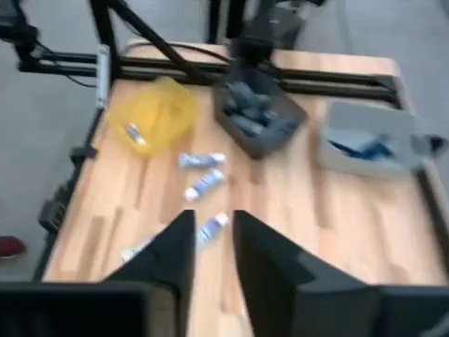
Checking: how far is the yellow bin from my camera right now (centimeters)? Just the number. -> 76.2
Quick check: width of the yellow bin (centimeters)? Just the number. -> 19.2
